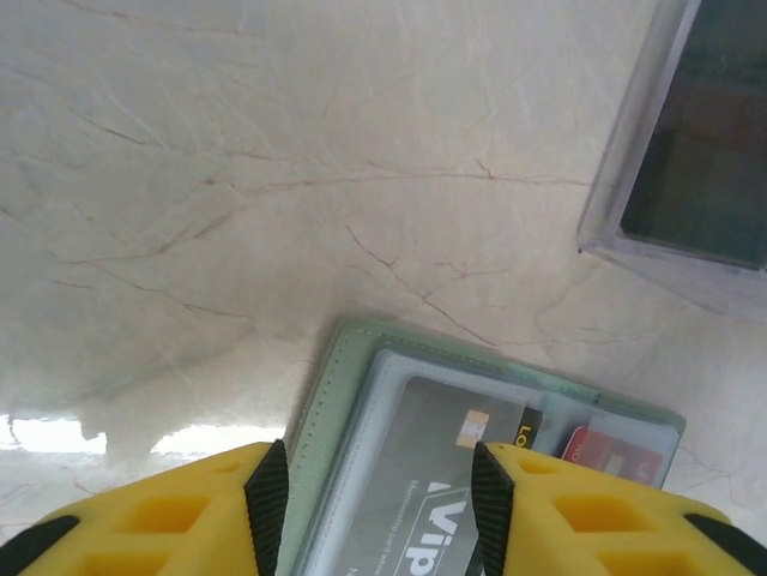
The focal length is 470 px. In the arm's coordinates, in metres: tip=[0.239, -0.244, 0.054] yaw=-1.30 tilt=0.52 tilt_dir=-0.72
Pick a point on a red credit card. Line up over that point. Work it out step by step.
Red credit card: at (595, 450)
Going straight down, the gripper lands at: (318, 398)
Gap right in the picture ≈ 0.093 m
Gap up in the picture ≈ -0.031 m
Picture right, in the arm's axes = (cos(yaw), sin(yaw)) = (cos(-1.30), sin(-1.30)) = (0.267, -0.964)
Picture up, in the arm's axes = (-sin(yaw), cos(yaw)) = (0.964, 0.267)
Move = gap right * picture right + gap up * picture up = 0.093 * (0.267, -0.964) + (-0.031) * (0.964, 0.267) = (-0.005, -0.098) m
Target = tip + move = (0.239, -0.244) + (-0.005, -0.098) = (0.234, -0.342) m
Distance to move = sqrt((-0.005)^2 + (-0.098)^2) = 0.098 m
Lined up before moving (within 0.02 m)? 0.098 >= 0.02, so no
